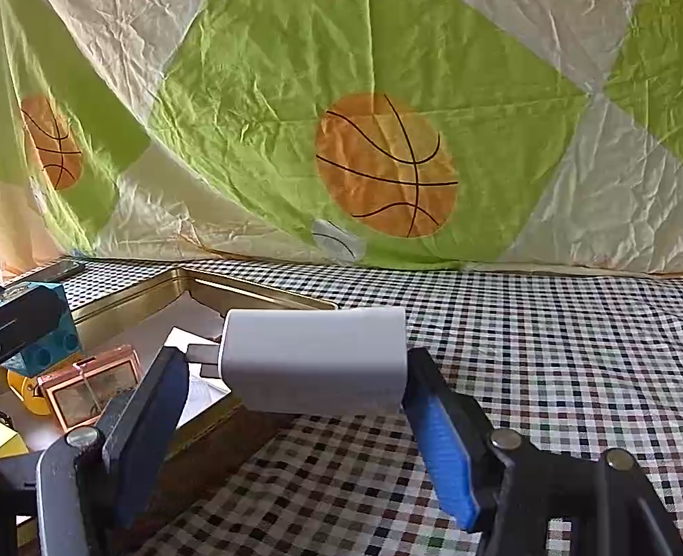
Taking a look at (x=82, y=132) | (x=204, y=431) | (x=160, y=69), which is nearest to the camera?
(x=204, y=431)

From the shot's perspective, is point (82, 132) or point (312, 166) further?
point (82, 132)

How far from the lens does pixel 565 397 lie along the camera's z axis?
0.855 ft

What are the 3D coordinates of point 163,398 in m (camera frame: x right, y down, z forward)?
(-0.043, 0.030, 0.093)

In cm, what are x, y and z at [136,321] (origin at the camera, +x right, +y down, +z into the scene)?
(-19.4, 4.5, 36.5)

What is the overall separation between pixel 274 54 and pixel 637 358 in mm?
470

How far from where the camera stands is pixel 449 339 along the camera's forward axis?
35.4 cm

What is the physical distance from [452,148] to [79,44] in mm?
547

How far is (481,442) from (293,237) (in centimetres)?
45.7

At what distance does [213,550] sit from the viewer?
0.166 metres

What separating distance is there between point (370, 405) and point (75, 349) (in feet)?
0.412

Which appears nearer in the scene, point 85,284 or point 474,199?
point 474,199

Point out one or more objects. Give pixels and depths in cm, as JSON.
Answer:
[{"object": "teal block", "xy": [49, 346], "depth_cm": 13.7}, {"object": "tin", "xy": [260, 296], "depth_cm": 35.8}, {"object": "white plug-in charger", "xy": [314, 359], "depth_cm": 10.0}]

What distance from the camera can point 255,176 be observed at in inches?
18.85

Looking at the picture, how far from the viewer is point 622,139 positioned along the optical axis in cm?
36.3

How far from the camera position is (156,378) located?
0.095m

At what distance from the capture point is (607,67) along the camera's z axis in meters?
0.339

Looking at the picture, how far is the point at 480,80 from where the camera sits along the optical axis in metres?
0.380
